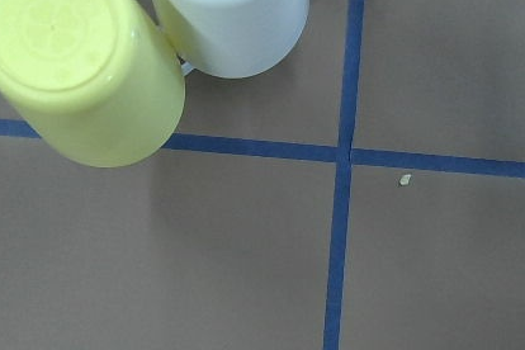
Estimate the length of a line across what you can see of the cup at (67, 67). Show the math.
Actual size ≈ 5.9 cm
Edges: (19, 111), (137, 4)
Apparent size = sqrt((137 - 19)^2 + (111 - 4)^2) = 159 px
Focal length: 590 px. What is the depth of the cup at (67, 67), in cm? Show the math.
Distance from the camera = focal length * actual size / apparent size = 590 * 5.9 / 159 = 21.9 cm
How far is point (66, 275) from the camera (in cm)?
35.9
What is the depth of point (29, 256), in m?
0.358
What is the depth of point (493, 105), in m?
0.371
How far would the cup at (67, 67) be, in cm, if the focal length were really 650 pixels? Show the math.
Distance from the camera = focal length * actual size / apparent size = 650 * 5.9 / 159 = 24.1 cm
